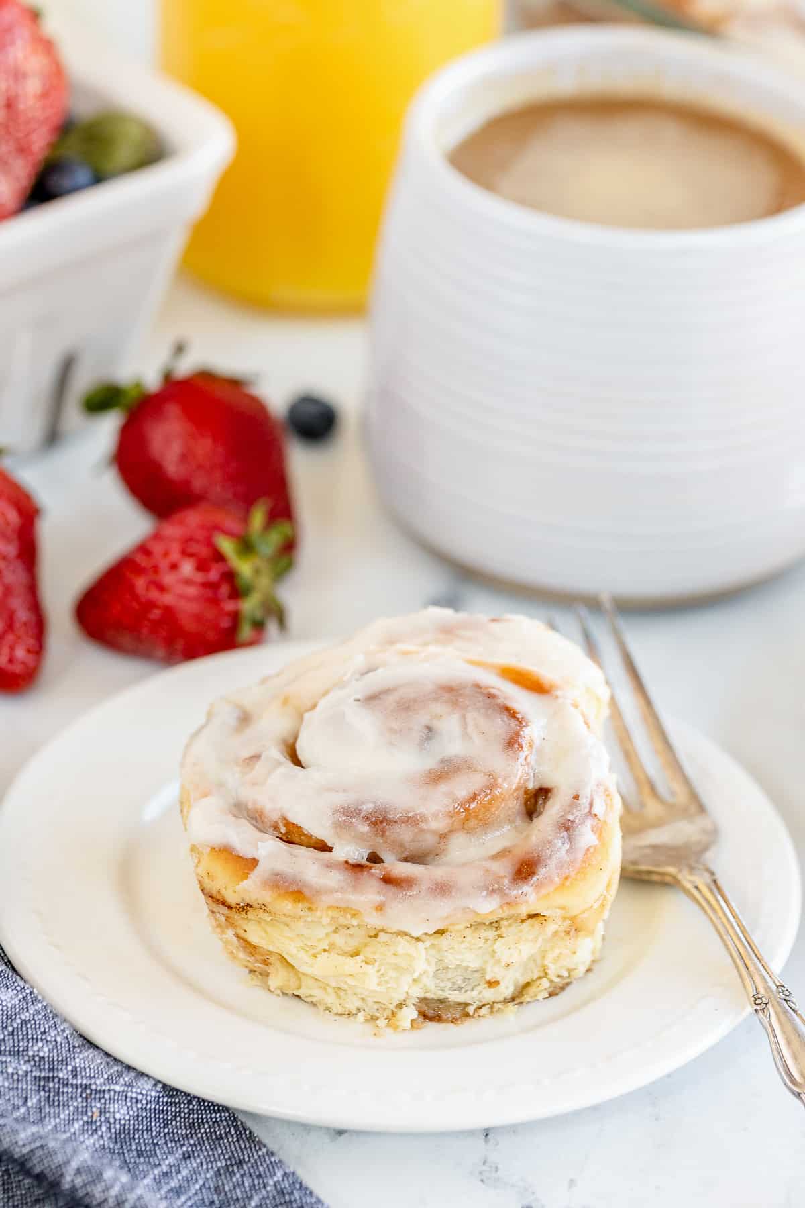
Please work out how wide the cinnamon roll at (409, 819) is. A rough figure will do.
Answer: 7 centimetres.
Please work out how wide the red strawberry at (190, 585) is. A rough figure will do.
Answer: 3 centimetres.
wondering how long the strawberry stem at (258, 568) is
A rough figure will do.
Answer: 3 centimetres.
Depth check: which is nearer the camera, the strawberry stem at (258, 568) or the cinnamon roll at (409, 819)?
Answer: The cinnamon roll.
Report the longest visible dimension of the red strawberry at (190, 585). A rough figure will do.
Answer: 5 centimetres.
